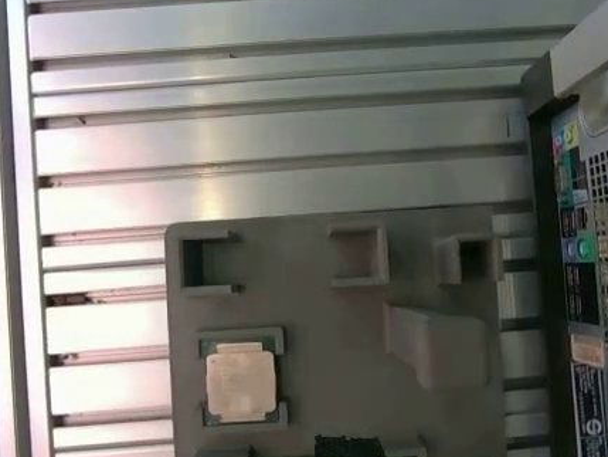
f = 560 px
Question: What depth would a depth sensor at the camera report for the point at [377, 427]? Answer in cm. Number only.
Answer: 36.1

Question: What depth would a depth sensor at the camera report for the point at [101, 229]? Answer in cm. Number only.
Answer: 37.6

Question: What depth would a depth sensor at the camera report for the point at [138, 215]? Answer in cm. Number only.
Answer: 37.6

Question: What depth would a depth sensor at the camera report for the point at [530, 83]? Answer in cm. Number only.
Answer: 35.8

Question: What depth would a depth sensor at the camera report for the point at [258, 119]? Answer in cm. Number only.
Answer: 38.1

Question: What depth would a depth sensor at the camera report for the point at [163, 427]? Answer in cm. Number only.
Answer: 36.6

Question: Measure how far the point at [101, 229] and the point at [383, 56] are from each other. Answer in cm. Number only.
Answer: 22.3

